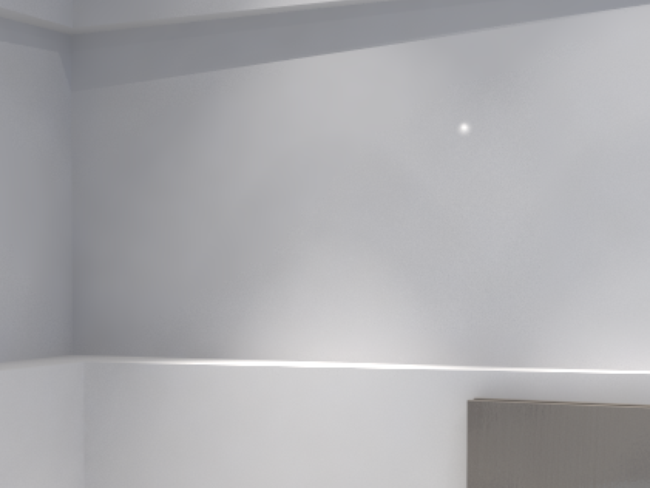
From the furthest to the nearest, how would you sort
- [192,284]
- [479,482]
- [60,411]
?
[192,284], [60,411], [479,482]

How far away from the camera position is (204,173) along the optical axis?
443cm

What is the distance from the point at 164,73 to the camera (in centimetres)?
450

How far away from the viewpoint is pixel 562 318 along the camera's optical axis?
398 cm

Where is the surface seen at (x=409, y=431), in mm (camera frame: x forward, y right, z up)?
(3984, 240, -537)

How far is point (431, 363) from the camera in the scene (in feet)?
13.5

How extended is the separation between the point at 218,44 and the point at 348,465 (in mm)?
1411

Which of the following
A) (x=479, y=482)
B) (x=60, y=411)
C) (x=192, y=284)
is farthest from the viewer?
(x=192, y=284)

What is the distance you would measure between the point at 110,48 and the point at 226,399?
1285 mm

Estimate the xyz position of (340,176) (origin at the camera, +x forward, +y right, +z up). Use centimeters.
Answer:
(425, 5, 21)

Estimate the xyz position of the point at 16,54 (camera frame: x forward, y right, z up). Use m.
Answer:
(4.35, -1.00, 0.61)

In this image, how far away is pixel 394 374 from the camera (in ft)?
13.1

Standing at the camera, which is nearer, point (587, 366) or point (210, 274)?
point (587, 366)

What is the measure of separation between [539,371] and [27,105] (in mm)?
1829

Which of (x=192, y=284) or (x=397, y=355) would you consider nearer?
(x=397, y=355)

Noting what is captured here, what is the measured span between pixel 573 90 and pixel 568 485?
3.62 ft

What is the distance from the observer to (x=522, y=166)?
403 centimetres

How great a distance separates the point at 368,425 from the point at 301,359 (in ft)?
1.24

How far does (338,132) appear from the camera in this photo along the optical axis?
13.9 feet

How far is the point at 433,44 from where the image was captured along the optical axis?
4.14 meters

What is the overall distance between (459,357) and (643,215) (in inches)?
26.2

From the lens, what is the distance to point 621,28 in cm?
392

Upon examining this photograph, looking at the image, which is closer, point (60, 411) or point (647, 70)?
point (647, 70)
